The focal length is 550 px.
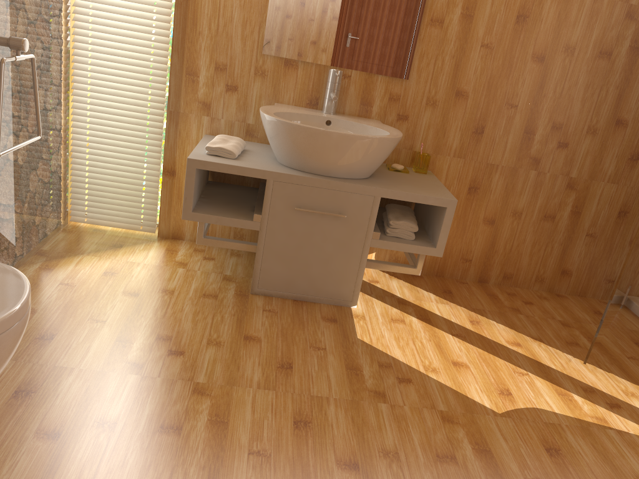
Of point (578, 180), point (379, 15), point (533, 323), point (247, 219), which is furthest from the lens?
point (578, 180)

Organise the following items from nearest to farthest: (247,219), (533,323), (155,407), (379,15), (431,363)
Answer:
(155,407)
(431,363)
(247,219)
(379,15)
(533,323)

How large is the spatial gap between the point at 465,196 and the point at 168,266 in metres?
1.53

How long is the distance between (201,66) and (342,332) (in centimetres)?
138

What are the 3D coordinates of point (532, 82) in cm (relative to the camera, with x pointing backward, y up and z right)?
(-267, 76, 103)

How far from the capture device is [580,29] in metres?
2.58

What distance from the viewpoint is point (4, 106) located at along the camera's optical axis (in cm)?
200

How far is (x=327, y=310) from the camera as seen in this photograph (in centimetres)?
244

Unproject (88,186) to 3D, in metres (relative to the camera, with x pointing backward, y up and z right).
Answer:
(-2.76, 0.26, -1.15)

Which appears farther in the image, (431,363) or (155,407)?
(431,363)

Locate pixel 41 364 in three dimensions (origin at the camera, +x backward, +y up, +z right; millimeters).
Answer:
(-1770, -400, -889)

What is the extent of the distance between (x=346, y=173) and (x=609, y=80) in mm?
1422

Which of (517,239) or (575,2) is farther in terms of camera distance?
(517,239)

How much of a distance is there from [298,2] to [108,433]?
75.8 inches

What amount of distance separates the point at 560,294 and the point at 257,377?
1.97 meters

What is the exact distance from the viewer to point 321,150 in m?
2.24

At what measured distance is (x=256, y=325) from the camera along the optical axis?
7.29ft

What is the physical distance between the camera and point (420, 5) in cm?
251

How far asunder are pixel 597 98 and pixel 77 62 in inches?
97.5

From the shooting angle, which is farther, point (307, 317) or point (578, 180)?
point (578, 180)

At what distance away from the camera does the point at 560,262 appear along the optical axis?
3028 mm

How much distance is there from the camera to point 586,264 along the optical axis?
304 centimetres

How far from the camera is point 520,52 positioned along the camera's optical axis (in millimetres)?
2612
